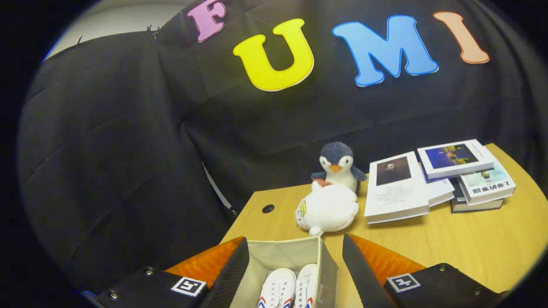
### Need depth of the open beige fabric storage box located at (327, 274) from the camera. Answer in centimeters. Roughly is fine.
Depth: 28 cm.

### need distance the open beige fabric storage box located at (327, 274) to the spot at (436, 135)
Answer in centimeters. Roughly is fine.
That's roughly 71 cm.

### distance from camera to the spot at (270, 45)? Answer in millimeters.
684 mm, roughly.

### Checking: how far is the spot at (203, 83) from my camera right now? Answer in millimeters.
I'd say 892 mm.

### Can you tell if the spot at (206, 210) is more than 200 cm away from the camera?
Nope

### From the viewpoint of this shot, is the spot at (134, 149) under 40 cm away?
Nope

